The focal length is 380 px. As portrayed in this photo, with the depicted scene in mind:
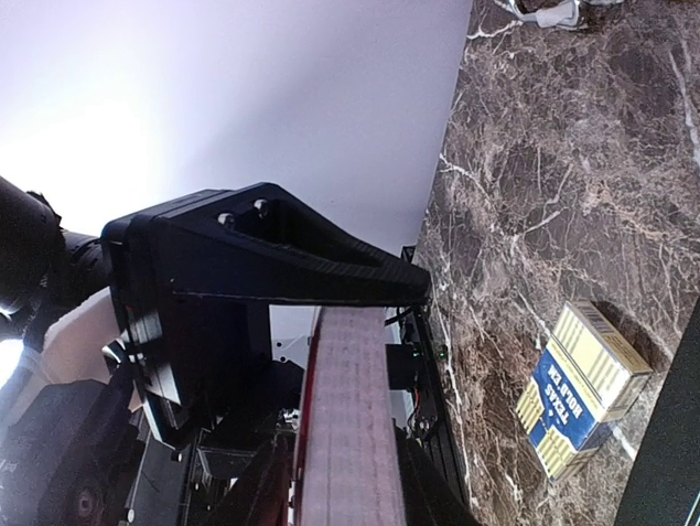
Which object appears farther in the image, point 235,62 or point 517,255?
point 235,62

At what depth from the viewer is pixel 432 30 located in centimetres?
42.0

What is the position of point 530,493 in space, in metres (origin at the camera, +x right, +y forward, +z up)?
(0.133, 0.218, -0.167)

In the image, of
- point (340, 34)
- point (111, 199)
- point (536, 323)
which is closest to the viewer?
point (536, 323)

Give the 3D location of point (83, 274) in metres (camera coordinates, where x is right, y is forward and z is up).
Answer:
(-0.115, 0.135, -0.005)

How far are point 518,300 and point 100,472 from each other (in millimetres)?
288

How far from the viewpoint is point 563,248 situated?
22.8cm

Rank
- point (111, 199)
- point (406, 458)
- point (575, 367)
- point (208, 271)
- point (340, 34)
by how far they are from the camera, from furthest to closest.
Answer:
point (111, 199)
point (340, 34)
point (575, 367)
point (208, 271)
point (406, 458)

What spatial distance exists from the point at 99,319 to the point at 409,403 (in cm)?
47.4

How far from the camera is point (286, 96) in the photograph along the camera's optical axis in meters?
0.463

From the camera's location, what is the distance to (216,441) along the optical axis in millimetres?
128

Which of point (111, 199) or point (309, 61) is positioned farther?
point (111, 199)

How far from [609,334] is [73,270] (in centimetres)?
26.3

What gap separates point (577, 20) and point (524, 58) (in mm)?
91

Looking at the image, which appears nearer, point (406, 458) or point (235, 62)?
point (406, 458)

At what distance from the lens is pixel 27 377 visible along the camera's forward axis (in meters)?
0.072

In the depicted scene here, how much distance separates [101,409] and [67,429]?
0.039ft

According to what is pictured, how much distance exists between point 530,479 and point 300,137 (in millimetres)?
478

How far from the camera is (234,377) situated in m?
0.153

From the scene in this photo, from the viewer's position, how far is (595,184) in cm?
19.5

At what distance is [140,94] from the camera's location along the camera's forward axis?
1.429 feet

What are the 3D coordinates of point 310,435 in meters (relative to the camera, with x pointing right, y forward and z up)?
(-0.007, 0.066, -0.032)

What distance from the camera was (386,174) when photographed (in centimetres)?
54.7
